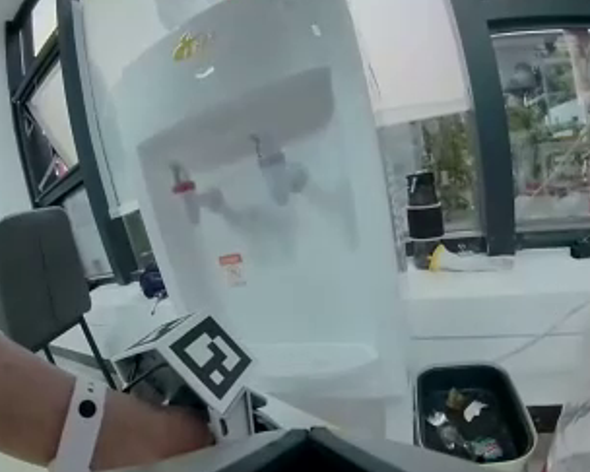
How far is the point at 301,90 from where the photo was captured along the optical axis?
259mm

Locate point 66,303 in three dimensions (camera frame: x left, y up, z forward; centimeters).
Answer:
(82.3, -21.4, 89.1)

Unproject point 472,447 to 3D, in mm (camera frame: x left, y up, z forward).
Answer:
(-321, -368, 388)

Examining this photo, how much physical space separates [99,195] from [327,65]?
61.58 inches

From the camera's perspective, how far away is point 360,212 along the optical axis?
0.263 metres

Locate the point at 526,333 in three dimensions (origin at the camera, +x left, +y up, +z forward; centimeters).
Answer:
(-46.6, -17.8, 47.1)

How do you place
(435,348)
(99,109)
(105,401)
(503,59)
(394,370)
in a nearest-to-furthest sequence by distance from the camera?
(105,401), (394,370), (435,348), (503,59), (99,109)

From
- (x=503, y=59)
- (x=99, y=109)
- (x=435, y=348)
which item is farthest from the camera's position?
(x=99, y=109)

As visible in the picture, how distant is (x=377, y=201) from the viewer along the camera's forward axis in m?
0.256

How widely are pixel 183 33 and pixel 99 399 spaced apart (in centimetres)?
33.7

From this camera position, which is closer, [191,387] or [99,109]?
[191,387]

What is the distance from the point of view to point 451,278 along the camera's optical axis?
0.622 m

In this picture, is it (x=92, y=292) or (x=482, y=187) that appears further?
(x=92, y=292)

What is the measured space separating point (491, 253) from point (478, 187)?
192 mm

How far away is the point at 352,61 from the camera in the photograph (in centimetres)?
23.7

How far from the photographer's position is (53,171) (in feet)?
5.845

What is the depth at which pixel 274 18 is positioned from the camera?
0.803 feet

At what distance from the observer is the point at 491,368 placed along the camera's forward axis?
0.495 metres

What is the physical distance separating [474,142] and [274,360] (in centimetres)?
76.5

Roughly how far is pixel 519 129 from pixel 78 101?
1.899m

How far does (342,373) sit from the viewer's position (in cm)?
28.9

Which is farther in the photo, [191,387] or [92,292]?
[92,292]

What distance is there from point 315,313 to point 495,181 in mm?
630
